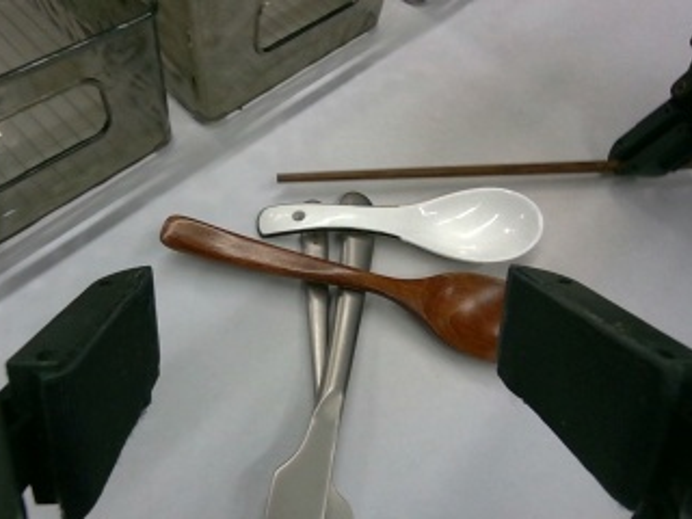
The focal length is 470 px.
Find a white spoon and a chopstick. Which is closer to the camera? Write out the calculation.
White spoon: pixel (478, 225), depth ≈ 22.9 cm
Chopstick: pixel (576, 167), depth ≈ 26.2 cm
Compare the depths: 22.9 < 26.2
Closer: white spoon
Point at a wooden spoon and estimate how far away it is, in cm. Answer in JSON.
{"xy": [453, 299], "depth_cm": 20.4}
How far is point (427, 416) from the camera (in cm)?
19.7
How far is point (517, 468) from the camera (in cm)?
19.1
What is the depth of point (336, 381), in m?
0.188
